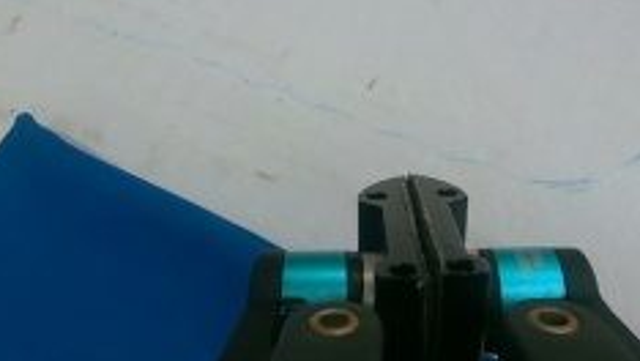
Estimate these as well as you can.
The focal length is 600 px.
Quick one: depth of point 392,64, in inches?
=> 6.6
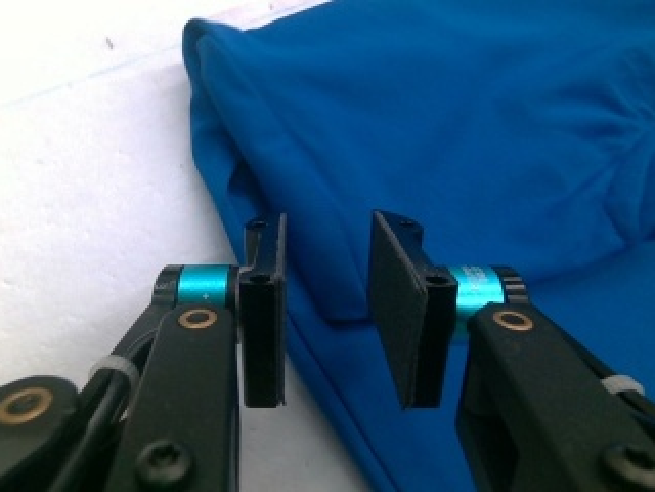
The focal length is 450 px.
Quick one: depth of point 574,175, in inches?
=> 6.2
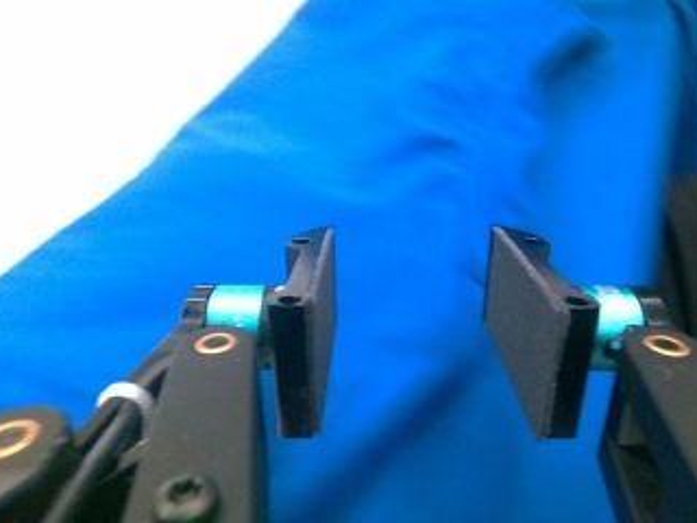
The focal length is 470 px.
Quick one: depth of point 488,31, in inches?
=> 9.2
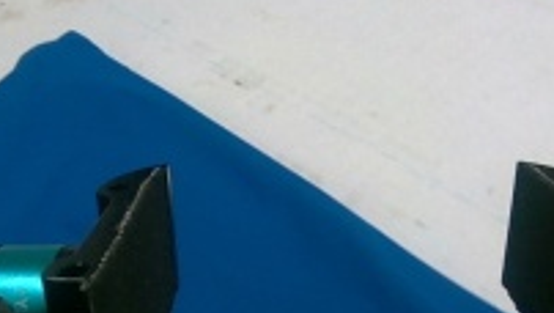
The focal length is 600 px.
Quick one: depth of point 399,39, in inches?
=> 14.7
